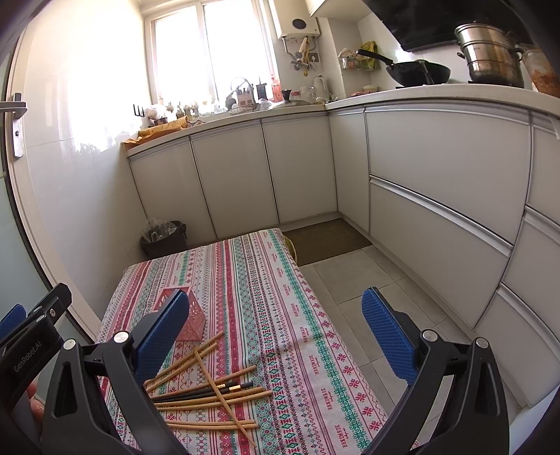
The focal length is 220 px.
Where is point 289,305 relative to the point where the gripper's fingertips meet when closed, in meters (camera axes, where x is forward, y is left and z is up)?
(0.315, -0.028, -0.123)

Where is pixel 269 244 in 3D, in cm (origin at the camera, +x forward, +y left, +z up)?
(68.5, 2.1, -4.0)

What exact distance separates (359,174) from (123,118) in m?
1.376

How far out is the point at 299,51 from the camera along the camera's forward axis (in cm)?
124.6

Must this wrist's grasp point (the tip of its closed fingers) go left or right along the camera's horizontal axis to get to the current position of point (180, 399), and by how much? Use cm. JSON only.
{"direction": "left", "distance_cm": 16.7}

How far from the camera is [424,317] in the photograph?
2.042 ft

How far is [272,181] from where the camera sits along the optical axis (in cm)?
121.6

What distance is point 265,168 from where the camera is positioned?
46.16 inches

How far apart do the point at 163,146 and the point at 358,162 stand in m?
1.027

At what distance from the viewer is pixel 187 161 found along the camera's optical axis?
1.064 m

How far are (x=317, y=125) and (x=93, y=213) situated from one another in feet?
3.962

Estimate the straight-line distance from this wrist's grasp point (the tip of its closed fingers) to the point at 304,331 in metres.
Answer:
0.290

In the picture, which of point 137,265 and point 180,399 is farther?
point 137,265

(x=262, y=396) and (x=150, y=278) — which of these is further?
(x=150, y=278)

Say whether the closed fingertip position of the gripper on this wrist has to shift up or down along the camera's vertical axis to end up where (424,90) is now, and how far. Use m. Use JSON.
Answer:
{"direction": "up", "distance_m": 0.440}

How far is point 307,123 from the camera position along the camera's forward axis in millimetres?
1105

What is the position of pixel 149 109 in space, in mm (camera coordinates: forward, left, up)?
(1248, 971, 933)

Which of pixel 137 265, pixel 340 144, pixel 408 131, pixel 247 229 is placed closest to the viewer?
pixel 408 131

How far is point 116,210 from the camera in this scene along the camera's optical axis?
813mm

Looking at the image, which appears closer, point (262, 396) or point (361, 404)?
point (361, 404)

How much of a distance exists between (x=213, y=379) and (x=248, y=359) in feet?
0.247

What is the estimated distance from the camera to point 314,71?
54.48 inches

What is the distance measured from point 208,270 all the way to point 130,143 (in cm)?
92.3

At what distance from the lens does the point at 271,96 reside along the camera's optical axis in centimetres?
147.0

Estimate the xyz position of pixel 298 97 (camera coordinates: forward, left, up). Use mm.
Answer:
(1414, -171, 1023)

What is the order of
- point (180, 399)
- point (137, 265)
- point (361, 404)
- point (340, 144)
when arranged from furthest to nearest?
point (340, 144)
point (137, 265)
point (180, 399)
point (361, 404)

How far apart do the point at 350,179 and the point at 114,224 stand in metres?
1.208
